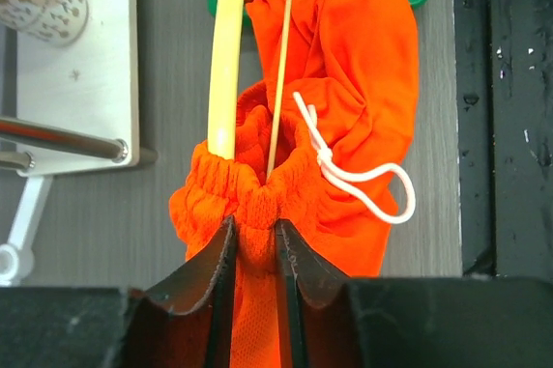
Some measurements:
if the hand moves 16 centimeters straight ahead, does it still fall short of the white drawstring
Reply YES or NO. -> NO
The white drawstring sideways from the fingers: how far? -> 5.2 centimeters right
